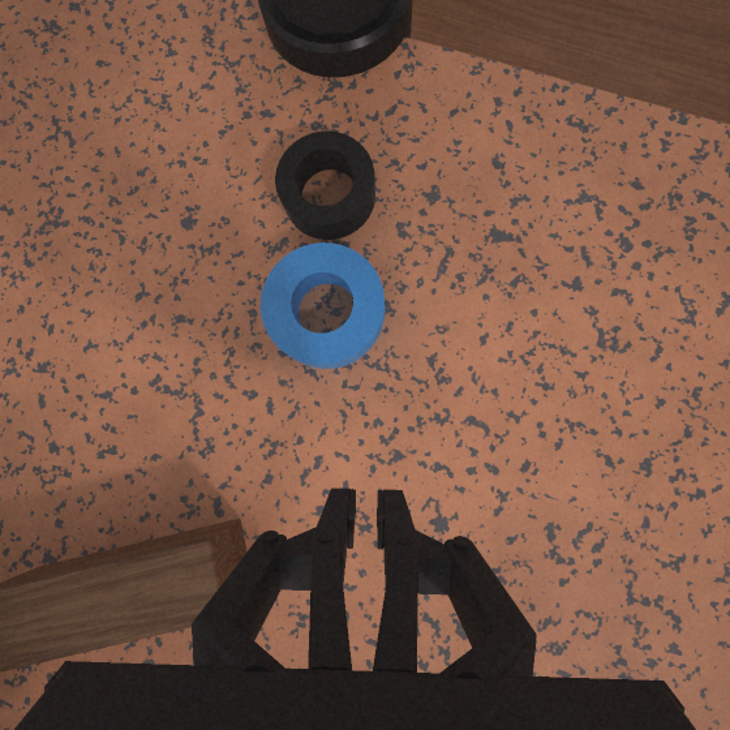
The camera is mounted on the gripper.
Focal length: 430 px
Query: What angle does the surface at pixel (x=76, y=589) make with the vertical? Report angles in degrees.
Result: 90
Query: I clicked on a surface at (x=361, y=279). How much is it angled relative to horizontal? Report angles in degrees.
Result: 0
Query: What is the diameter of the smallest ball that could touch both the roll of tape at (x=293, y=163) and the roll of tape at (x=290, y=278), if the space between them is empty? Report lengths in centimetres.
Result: 1.0
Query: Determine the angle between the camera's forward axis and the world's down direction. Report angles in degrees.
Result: 8
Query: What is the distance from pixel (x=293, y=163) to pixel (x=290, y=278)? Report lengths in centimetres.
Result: 6.3
